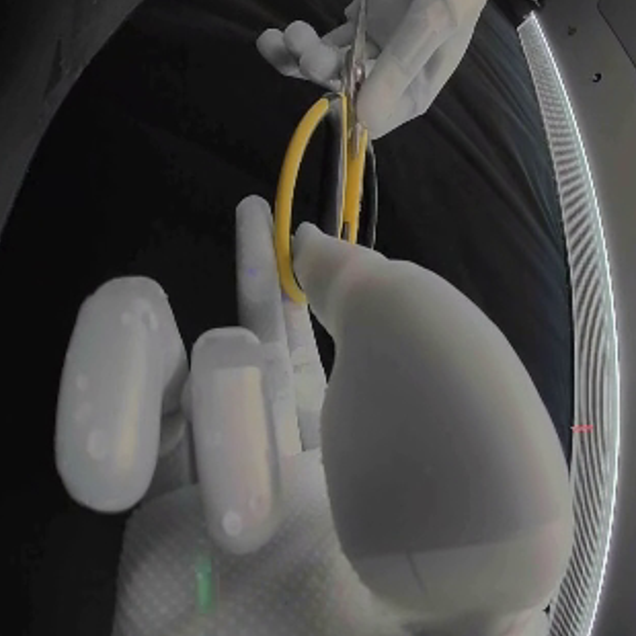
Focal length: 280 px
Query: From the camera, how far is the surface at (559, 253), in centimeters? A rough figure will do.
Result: Roughly 102 cm from the viewpoint.
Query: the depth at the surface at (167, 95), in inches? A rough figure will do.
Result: Roughly 17 in.
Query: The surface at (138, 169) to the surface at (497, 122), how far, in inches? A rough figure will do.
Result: My estimate is 53 in.
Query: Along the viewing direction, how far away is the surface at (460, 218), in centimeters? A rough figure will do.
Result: About 73 cm.
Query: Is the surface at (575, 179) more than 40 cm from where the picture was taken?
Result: yes
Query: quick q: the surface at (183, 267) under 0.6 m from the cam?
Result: yes
